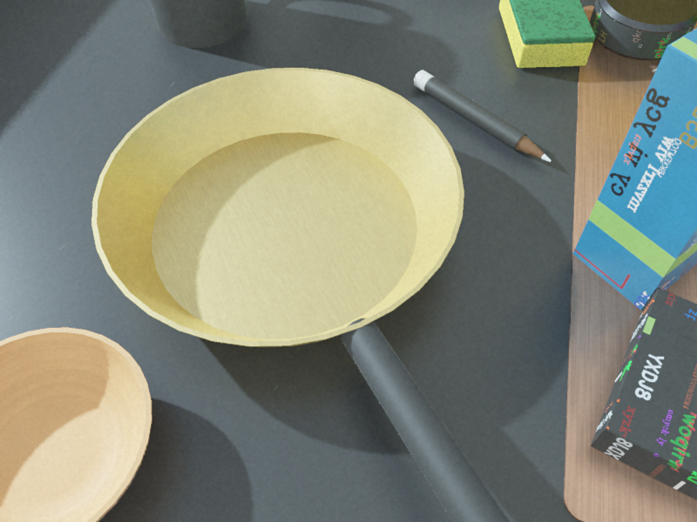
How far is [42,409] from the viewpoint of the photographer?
37.5cm

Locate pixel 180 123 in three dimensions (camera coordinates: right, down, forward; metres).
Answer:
(-0.124, -0.102, 0.477)

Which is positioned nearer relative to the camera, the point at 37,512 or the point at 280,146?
the point at 37,512

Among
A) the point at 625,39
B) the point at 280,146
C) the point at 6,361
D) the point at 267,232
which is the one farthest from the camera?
the point at 625,39

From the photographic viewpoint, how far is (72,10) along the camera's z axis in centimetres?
61.8

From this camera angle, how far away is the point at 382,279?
1.396 ft

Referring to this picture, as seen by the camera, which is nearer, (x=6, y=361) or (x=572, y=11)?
(x=6, y=361)

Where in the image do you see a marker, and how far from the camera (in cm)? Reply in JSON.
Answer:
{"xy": [477, 115], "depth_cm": 50.6}

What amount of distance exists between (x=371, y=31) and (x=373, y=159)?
0.551 ft

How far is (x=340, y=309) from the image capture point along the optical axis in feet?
1.353

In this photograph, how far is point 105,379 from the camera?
0.376 metres

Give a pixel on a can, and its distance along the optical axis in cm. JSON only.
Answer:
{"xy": [642, 25], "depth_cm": 53.4}

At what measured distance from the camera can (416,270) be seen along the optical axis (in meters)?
0.410

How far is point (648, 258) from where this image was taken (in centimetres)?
38.3

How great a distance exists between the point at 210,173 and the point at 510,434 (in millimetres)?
281

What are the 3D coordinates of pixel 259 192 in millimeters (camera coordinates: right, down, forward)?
(-65, -50, 472)

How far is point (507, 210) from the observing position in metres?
0.465

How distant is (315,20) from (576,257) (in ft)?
1.096

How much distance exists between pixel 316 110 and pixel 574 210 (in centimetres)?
20.7
